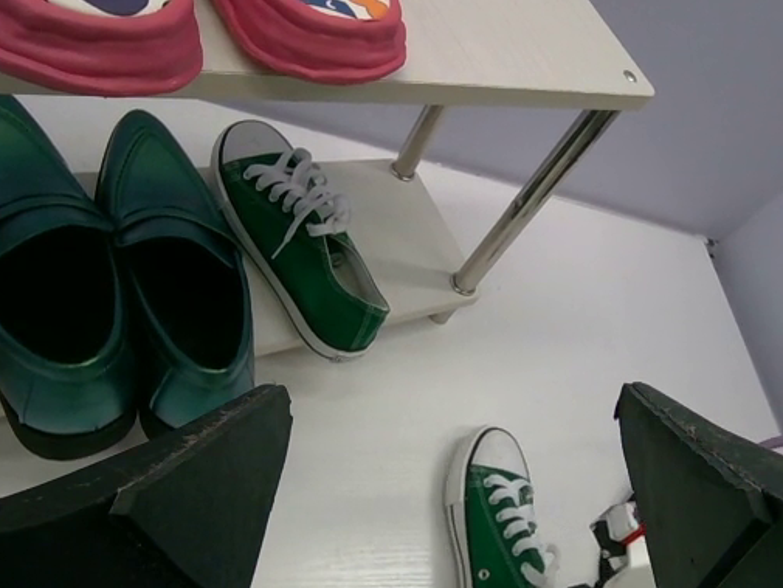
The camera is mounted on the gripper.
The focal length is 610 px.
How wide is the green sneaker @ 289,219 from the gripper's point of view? 9.6cm
